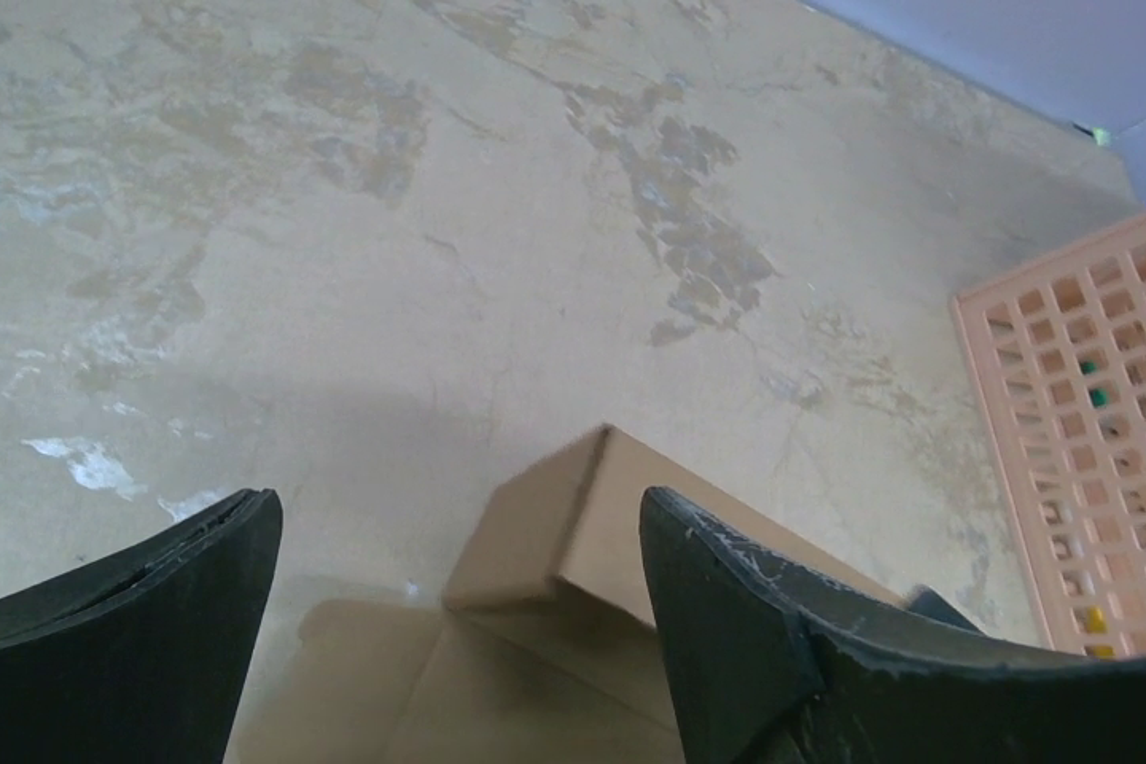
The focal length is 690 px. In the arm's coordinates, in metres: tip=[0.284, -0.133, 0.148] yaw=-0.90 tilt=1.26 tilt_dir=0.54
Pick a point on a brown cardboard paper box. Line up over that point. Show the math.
Brown cardboard paper box: pixel (518, 677)
Going straight down, the gripper lands at: (338, 580)
Gap right in the image ~ 0.076 m
Gap up in the image ~ -0.035 m
Image right, in the arm's axes = (cos(yaw), sin(yaw)) = (cos(-0.90), sin(-0.90)) = (0.622, -0.783)
Image up, in the arm's axes = (-sin(yaw), cos(yaw)) = (0.783, 0.622)
Move = gap right * image right + gap up * image up = 0.076 * (0.622, -0.783) + (-0.035) * (0.783, 0.622) = (0.020, -0.081) m
Goal = tip + move = (0.284, -0.133) + (0.020, -0.081) = (0.304, -0.214) m
Distance to move = sqrt(0.020**2 + (-0.081)**2) = 0.083 m
Already lined up (within 0.02 m)? 0.083 >= 0.02, so no
